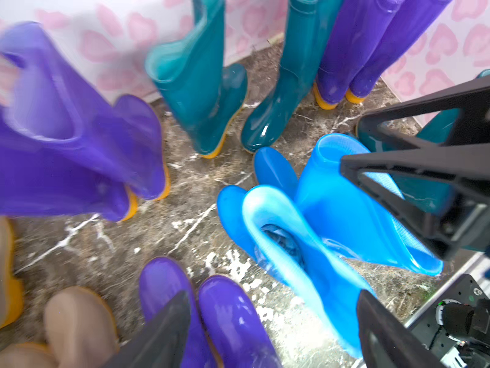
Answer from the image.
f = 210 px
If I poke the left side of the teal boot near (202, 90), as seen in the image, does it move closer to the purple rain boot near (110, 138)?
Answer: No.
Suppose the teal boot near (202, 90) gets towed away from the purple rain boot near (110, 138). Which side of the teal boot near (202, 90) is at the back, left or right?
Answer: Left.
